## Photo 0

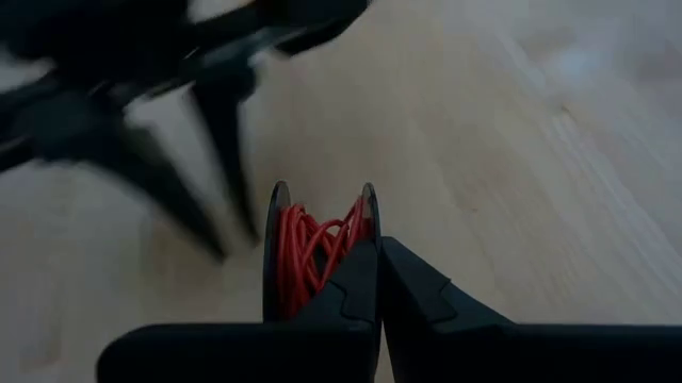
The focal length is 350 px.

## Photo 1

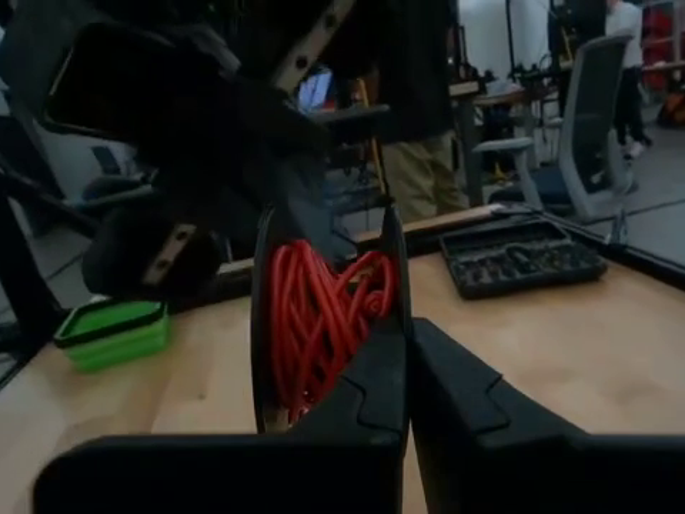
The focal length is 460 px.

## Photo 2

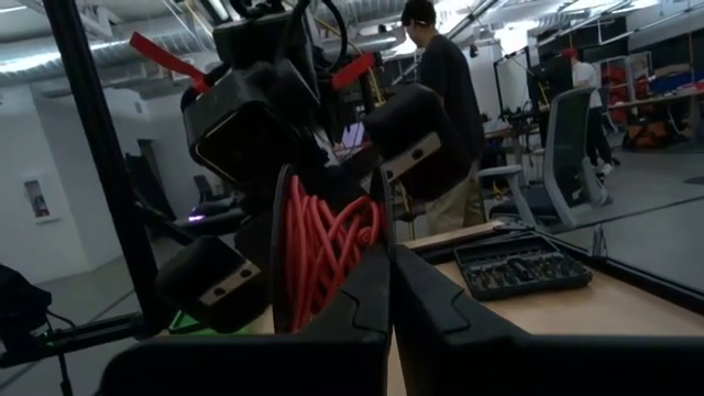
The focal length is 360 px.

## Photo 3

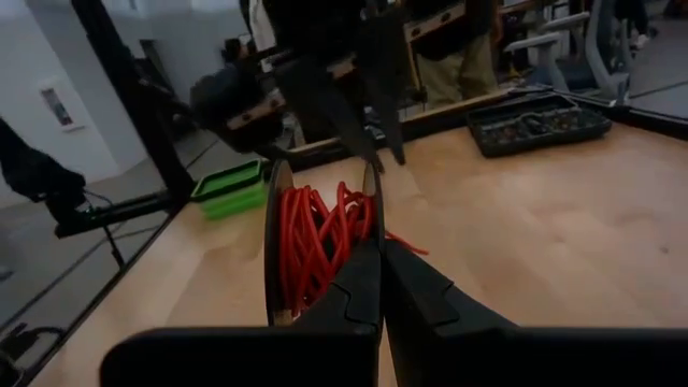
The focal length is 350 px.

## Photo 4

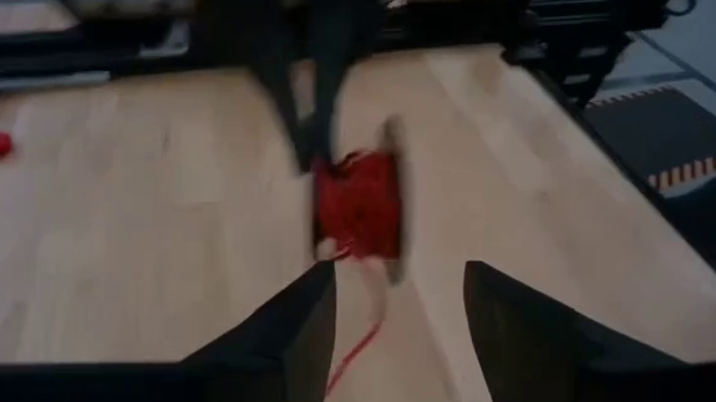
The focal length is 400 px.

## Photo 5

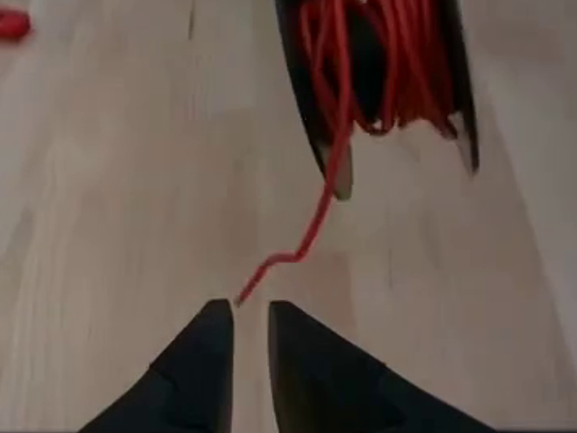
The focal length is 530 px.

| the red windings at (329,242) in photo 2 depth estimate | 4.8 in. |
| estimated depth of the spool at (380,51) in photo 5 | 5.4 in. |
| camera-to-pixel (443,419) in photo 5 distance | 2.5 in. |
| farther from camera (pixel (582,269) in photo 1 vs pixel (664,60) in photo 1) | Pixel (664,60) in photo 1. |
